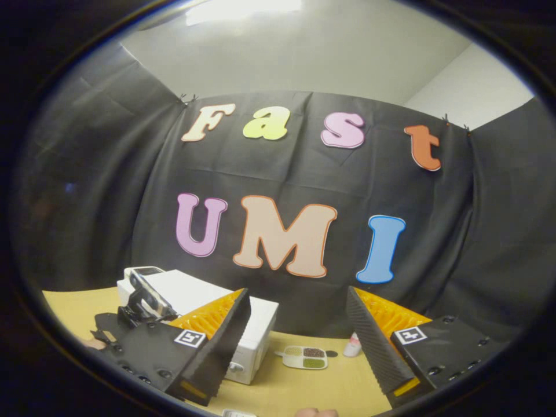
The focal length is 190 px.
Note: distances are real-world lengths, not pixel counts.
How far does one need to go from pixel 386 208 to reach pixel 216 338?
26.86 inches

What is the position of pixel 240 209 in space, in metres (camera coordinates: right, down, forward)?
(-0.149, 0.006, 0.727)

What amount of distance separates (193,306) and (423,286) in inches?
33.18

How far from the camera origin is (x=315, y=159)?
69.2 cm

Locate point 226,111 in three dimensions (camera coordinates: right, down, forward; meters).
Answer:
(-0.291, -0.591, 0.847)

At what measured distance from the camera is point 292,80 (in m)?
1.390

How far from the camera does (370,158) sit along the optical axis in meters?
0.635

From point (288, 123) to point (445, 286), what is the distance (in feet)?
3.599

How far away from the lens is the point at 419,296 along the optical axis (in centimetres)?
52.7

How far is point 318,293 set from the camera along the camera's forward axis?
61.8 cm

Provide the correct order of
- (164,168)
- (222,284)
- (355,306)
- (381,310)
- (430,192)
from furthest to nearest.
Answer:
(164,168) > (222,284) > (430,192) > (355,306) > (381,310)

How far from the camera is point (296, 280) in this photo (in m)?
0.639

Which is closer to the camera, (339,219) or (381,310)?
(381,310)

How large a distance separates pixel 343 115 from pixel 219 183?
64.6 centimetres

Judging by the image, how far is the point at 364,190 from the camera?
627 mm

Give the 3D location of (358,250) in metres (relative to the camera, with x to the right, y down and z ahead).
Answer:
(0.286, 0.172, 0.607)

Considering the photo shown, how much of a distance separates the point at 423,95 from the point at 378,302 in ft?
6.403

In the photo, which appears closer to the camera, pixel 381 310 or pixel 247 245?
pixel 381 310

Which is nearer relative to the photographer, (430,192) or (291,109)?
(430,192)

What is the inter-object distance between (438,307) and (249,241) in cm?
92.1

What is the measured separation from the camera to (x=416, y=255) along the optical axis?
1.779 ft

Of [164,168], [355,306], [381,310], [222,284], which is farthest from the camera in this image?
[164,168]

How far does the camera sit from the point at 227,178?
0.764 meters
